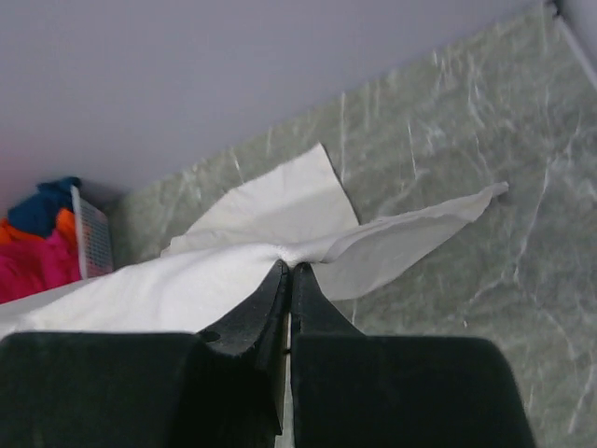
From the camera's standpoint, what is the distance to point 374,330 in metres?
0.536

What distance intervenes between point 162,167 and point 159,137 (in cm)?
10.3

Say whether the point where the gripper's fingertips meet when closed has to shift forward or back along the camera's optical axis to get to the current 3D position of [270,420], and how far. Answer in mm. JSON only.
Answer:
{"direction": "back", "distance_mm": 78}

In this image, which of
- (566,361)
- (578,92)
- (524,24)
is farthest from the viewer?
(524,24)

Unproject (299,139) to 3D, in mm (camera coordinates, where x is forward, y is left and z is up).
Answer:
(666, 11, 150)

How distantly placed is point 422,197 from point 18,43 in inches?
22.44

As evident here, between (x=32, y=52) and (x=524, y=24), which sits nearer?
(x=32, y=52)

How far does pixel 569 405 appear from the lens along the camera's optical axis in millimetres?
427

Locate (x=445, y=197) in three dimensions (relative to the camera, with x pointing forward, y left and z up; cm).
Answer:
(54.0, -20.6, 3.7)

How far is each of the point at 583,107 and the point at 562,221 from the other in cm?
16.2

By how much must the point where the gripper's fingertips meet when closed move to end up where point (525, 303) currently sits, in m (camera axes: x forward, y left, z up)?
(0.318, -0.288, -0.086)

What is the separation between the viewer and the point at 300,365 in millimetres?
32

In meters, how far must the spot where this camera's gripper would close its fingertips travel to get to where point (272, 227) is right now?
0.500

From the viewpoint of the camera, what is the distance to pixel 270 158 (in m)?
0.683

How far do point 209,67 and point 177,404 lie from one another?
585 mm

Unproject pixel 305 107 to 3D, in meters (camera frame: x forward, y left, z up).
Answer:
(0.674, 0.001, 0.210)

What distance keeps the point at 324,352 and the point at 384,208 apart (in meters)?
0.554

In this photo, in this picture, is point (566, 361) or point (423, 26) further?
point (423, 26)

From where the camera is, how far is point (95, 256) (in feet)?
2.355

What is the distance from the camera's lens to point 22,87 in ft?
1.670

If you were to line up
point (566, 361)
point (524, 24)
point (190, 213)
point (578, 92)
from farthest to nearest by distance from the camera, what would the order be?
1. point (190, 213)
2. point (524, 24)
3. point (578, 92)
4. point (566, 361)

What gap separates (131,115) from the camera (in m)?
0.603

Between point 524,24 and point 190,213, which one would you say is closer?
point 524,24

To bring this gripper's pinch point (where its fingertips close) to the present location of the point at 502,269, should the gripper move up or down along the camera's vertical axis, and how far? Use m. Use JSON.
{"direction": "down", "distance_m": 0.044}

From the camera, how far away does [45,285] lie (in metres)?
0.763

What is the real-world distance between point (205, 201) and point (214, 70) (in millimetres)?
260

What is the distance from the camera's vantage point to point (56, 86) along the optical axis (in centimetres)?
51.9
